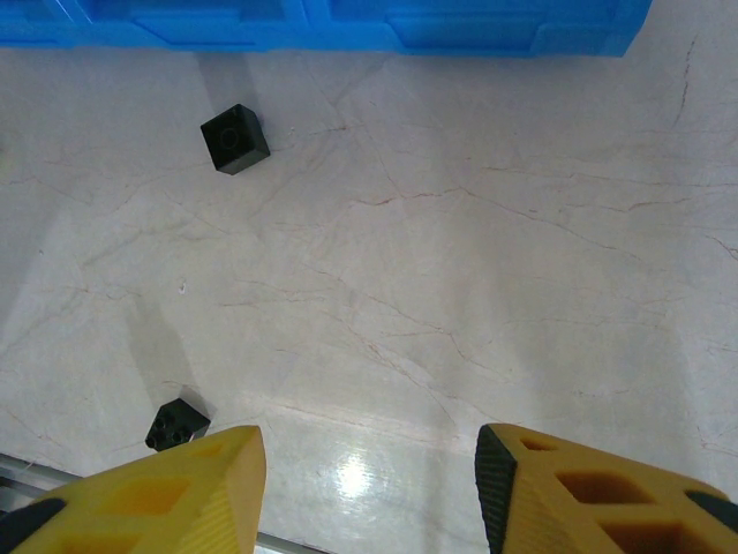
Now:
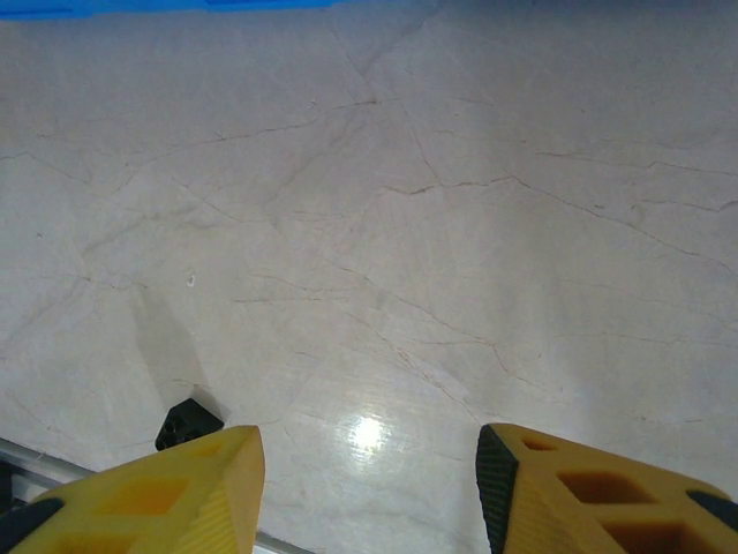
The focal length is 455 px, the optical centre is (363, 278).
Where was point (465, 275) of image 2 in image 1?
[424, 273]
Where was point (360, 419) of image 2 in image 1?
[336, 409]
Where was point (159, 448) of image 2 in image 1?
[152, 446]
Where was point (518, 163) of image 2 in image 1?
[465, 176]
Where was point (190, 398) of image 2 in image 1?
[179, 398]
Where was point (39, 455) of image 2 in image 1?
[28, 464]
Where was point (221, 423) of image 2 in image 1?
[208, 420]
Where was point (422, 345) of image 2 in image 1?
[389, 337]
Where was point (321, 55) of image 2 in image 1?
[298, 91]
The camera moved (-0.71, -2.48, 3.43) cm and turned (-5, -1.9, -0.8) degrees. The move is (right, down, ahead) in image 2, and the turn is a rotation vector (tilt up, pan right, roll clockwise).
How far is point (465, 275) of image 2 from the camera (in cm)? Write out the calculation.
In image 1: (424, 273)
Lens distortion: small
With the camera's turn undone = (424, 273) rotated by (5, 1.9, 0.8) degrees = (440, 234)
Parallax in y = 234 - 275 = -41 px
Pixels from centre = 234 - 278 = -44 px
Depth = (focal length * move down - pixels from centre * move ahead) / parallax = (455 * (-2.48) - (-44) * 3.43) / (-41) = (-1128.4 - (-150.92)) / (-41) = -977.48 / (-41) = 23.8 cm
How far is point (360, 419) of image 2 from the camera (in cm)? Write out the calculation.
In image 1: (336, 409)
Lens distortion: small
With the camera's turn undone = (336, 409) rotated by (5, 1.9, 0.8) degrees = (350, 367)
Parallax in y = 367 - 419 = -52 px
Pixels from centre = 367 - 278 = 89 px
Depth = (focal length * move down - pixels from centre * move ahead) / parallax = (455 * (-2.48) - 89 * 3.43) / (-52) = (-1128.4 - 305.27) / (-52) = -1433.67 / (-52) = 27.6 cm
